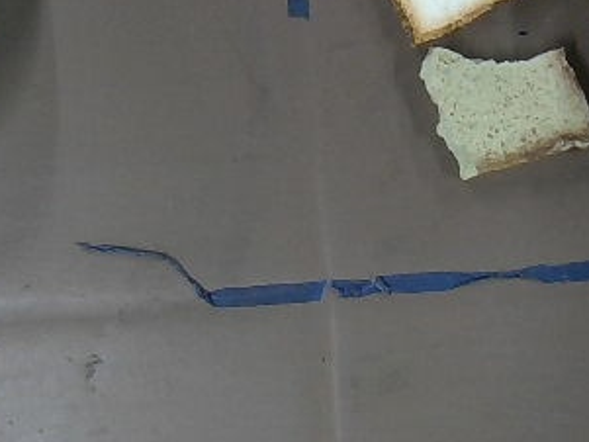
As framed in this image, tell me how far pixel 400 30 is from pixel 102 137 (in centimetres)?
15.6

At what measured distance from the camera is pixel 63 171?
1.509 ft

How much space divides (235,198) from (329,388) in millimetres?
107

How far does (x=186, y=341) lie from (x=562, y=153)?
0.211m

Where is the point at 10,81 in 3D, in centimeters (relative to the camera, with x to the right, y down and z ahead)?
(-13.9, -6.8, 46.0)

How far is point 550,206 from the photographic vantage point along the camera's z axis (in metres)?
0.457

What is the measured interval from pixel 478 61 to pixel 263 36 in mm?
106

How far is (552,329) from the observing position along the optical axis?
458mm

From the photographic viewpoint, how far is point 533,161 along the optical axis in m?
0.457

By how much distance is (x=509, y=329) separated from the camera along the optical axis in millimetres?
458

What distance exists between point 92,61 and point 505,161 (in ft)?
0.680

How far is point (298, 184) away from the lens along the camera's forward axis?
18.05 inches

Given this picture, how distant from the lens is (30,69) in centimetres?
46.0

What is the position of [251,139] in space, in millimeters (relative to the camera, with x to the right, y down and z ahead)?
(-21, -40, 458)

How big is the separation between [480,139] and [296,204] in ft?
0.313

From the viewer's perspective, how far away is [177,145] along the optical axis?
45.9 cm

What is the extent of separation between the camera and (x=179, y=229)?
45.9cm

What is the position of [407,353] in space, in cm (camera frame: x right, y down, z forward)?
(5.8, 6.7, 45.9)
